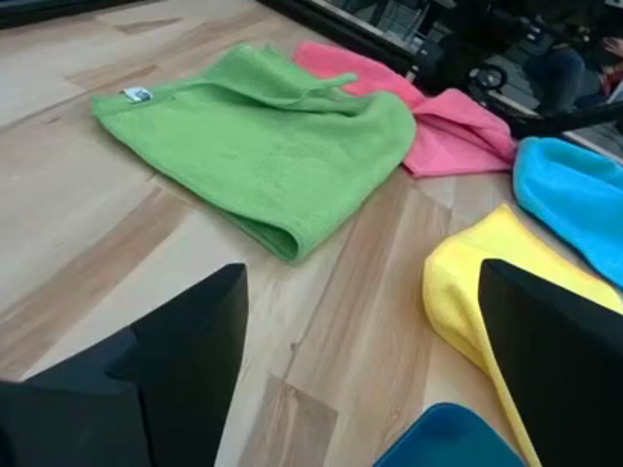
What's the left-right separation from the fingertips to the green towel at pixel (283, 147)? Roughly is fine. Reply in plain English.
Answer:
38mm to the left to line up with the green towel at pixel (283, 147).
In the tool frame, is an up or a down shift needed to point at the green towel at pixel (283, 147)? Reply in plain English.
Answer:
To aim directly at the green towel at pixel (283, 147), the end effector must shift, in its own frame, down.
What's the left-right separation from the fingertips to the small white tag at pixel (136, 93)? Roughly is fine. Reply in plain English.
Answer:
147mm to the left to line up with the small white tag at pixel (136, 93).
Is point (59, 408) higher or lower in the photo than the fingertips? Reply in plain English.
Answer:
Point (59, 408) is lower in the photo.
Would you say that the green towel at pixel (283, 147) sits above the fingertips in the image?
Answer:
Yep.
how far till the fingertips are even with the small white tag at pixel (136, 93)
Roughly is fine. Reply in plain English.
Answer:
Looks like 282mm.
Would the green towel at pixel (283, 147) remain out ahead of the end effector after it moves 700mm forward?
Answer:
nope
